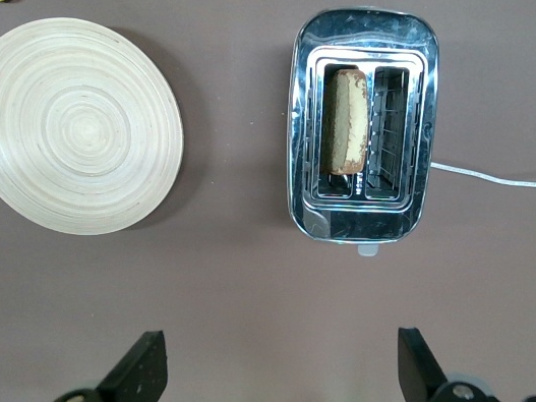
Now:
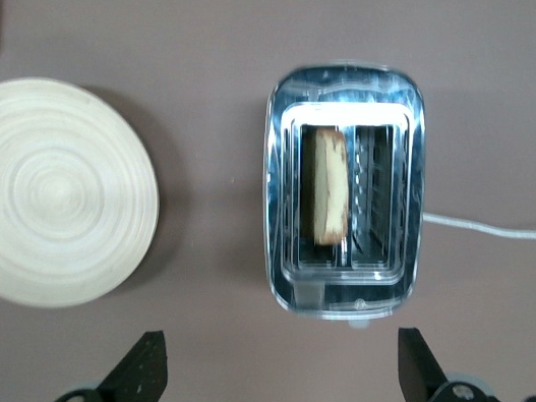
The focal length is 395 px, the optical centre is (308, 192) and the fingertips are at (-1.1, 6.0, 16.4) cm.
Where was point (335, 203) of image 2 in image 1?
[356, 134]
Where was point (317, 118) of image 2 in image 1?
[341, 58]
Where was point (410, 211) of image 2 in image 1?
[420, 148]
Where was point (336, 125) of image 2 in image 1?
[357, 66]
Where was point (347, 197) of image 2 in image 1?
[366, 130]
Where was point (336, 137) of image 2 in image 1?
[357, 75]
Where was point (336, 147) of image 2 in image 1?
[358, 83]
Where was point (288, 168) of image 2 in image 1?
[311, 104]
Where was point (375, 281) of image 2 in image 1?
[386, 209]
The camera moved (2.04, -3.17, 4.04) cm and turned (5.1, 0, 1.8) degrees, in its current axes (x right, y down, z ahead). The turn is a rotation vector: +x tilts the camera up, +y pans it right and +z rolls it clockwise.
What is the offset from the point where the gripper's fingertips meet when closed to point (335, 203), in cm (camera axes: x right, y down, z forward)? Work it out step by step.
Same point in image 1: (356, 134)
Lens distortion: small
With the camera's turn undone = (356, 134) rotated by (-5.1, 0, -1.8) degrees = (354, 168)
Disparity in y = 168 − 203 = -35 px
Pixels from centre = 168 − 192 = -24 px
Depth = (focal length × move down − pixels from centre × move ahead) ÷ disparity = (395 × (-3.17) − (-24) × 4.04) ÷ (-35) = (-1252.15 − (-96.96)) ÷ (-35) = -1155.19 ÷ (-35) = 33.0 cm
Right of the camera = (x − centre x) × depth ÷ focal length = (335 − 308) × 33.0 ÷ 395 = 2.3 cm
Down from the camera = (y − centre y) × depth ÷ focal length = (203 − 192) × 33.0 ÷ 395 = 0.9 cm
Offset = (right, down, depth) − fingertips = (2.3, 0.9, 33.0) − (-1.1, 6.0, 16.4) = (3.4, -5.1, 16.6) cm
If I closed now, would that point be between the fingertips? no
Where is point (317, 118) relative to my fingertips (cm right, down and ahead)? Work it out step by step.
Same point in image 1: (341, 58)
Lens distortion: small
With the camera's turn undone = (341, 58) rotated by (-5.1, 0, -1.8) degrees = (337, 95)
Disparity in y = 95 − 118 = -23 px
Pixels from centre = 95 − 192 = -97 px
Depth = (focal length × move down − pixels from centre × move ahead) ÷ disparity = (395 × (-3.17) − (-97) × 4.04) ÷ (-23) = (-1252.15 − (-391.88)) ÷ (-23) = -860.27 ÷ (-23) = 37.4 cm
Right of the camera = (x − centre x) × depth ÷ focal length = (317 − 308) × 37.4 ÷ 395 = 0.9 cm
Down from the camera = (y − centre y) × depth ÷ focal length = (118 − 192) × 37.4 ÷ 395 = -7.0 cm
Offset = (right, down, depth) − fingertips = (0.9, -7.0, 37.4) − (-1.1, 6.0, 16.4) = (2.0, -13.0, 21.0) cm
If I closed now, would that point be between the fingertips? no
